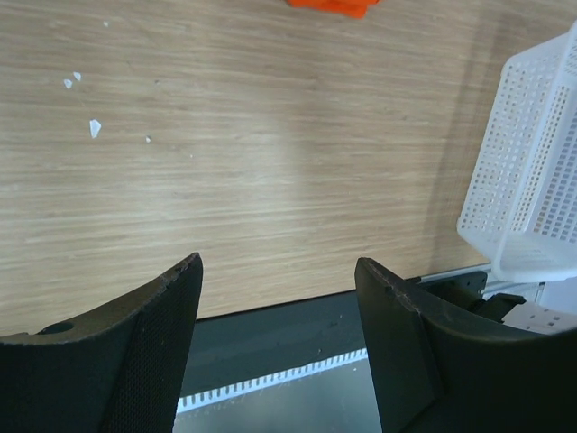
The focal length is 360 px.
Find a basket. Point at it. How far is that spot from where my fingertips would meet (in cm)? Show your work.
Where the fingertips would meet: pixel (281, 262), depth ≈ 14.9 cm
Basket: pixel (511, 164), depth ≈ 47.4 cm
Forward = object depth - fingertip depth = 47.4 - 14.9 = 32.5 cm
Right of the fingertips ≈ 30.4 cm
Down from the fingertips ≈ -9.1 cm
Distance = √(forward² + right² + down²) = √(32.5² + 30.4² + (-9.1)²) = 45.4 cm
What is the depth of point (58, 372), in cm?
5.3
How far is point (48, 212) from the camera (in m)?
0.328
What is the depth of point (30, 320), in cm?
34.9
